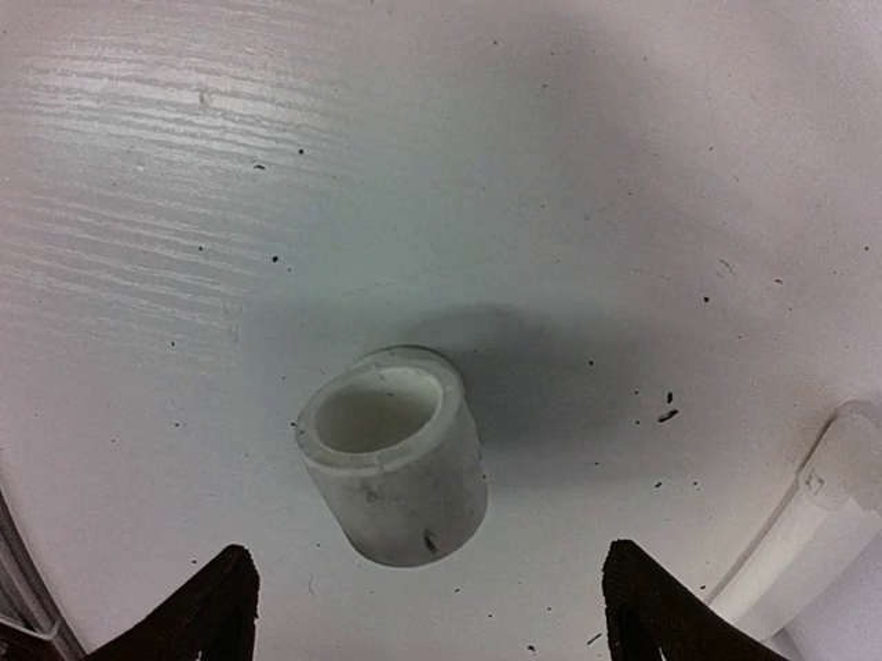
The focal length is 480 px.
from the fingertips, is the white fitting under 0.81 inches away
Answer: Nope
